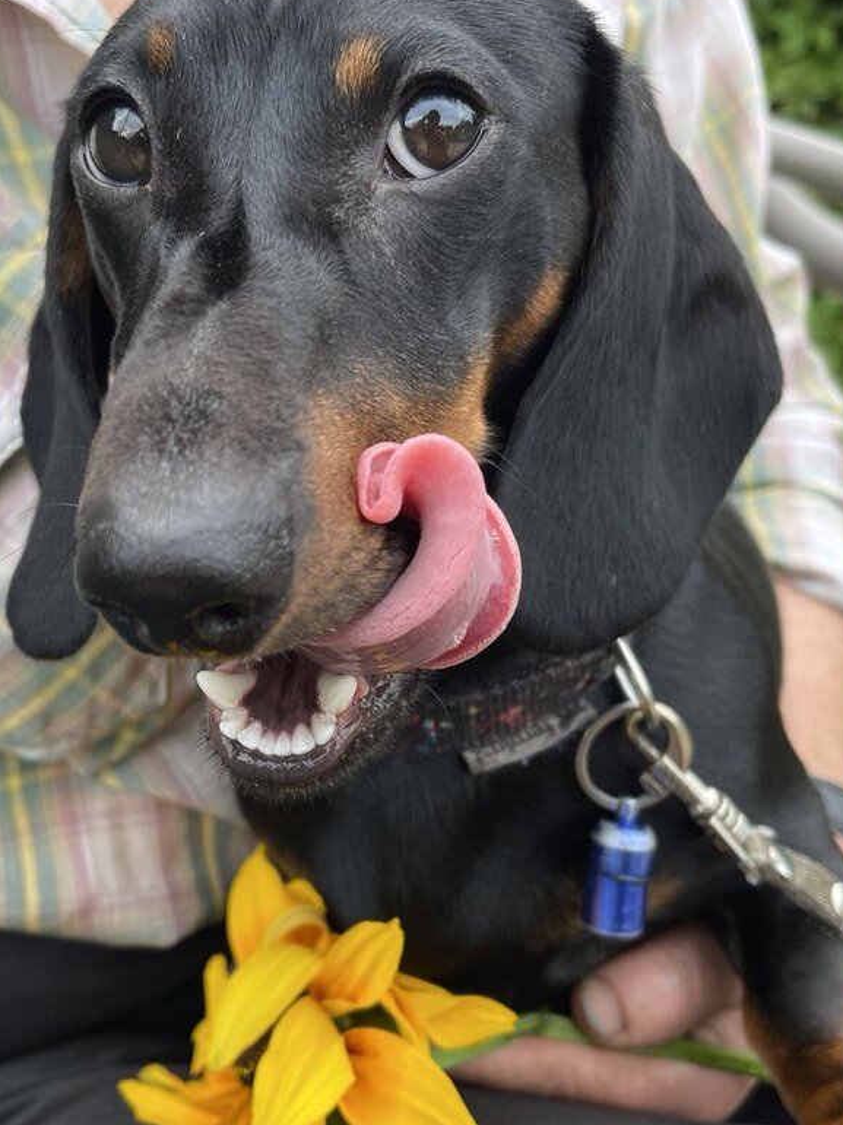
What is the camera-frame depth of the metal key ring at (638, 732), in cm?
30.3
